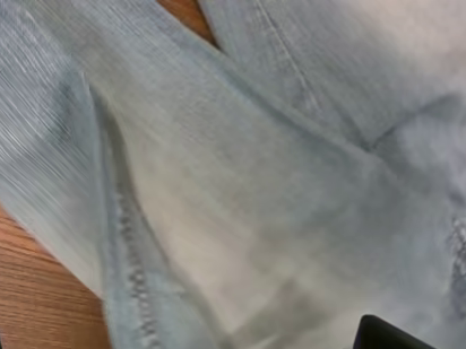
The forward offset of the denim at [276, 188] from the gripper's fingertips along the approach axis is 0.141 m.
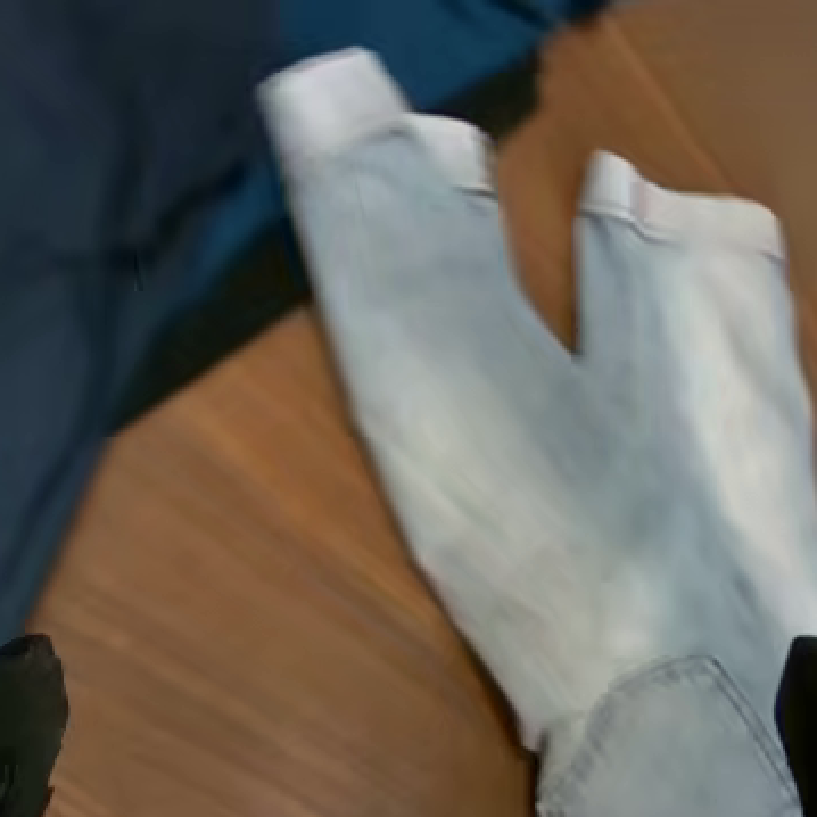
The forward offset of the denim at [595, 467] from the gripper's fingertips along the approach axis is 0.248 m.
